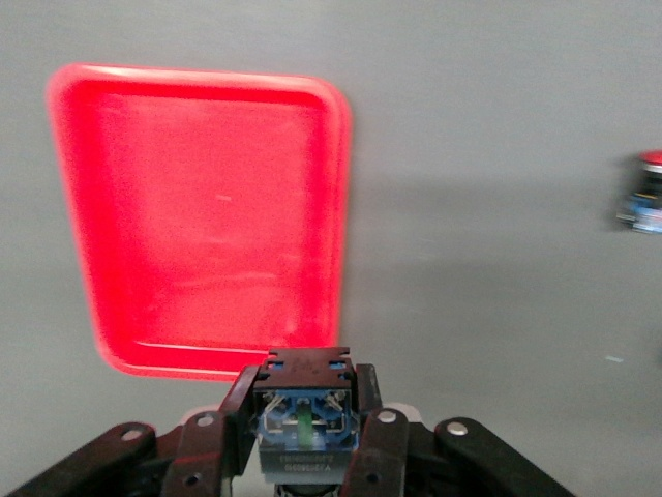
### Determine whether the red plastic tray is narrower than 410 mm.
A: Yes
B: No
A

